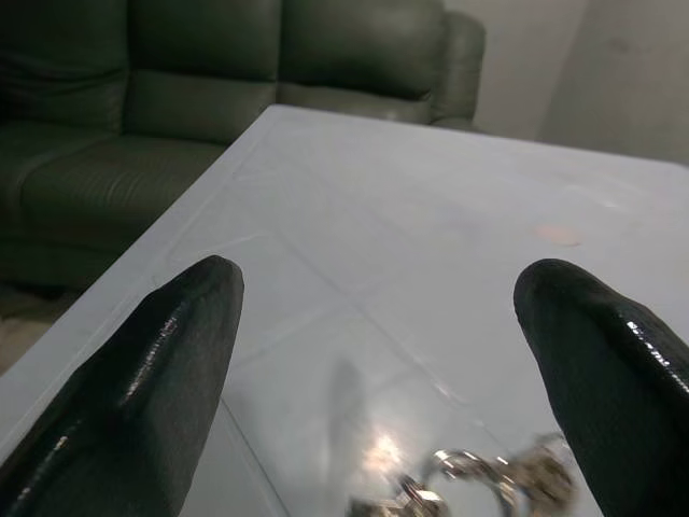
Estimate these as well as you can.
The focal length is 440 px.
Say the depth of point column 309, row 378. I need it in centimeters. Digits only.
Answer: 24.5
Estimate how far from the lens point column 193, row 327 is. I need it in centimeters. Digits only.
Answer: 7.2
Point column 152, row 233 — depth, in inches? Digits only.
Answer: 14.1
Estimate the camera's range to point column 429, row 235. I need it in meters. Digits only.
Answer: 0.423
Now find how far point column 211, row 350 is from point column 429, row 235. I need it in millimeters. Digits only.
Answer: 360
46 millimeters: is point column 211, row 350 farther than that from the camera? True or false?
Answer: True
